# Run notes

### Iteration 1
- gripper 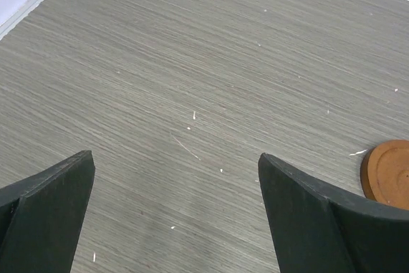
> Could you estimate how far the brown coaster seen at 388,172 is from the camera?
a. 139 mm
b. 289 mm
b
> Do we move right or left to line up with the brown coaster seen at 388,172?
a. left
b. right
b

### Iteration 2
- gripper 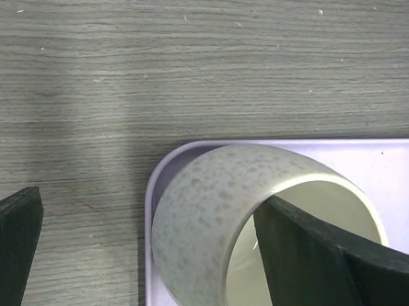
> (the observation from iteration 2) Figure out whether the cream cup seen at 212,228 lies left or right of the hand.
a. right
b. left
a
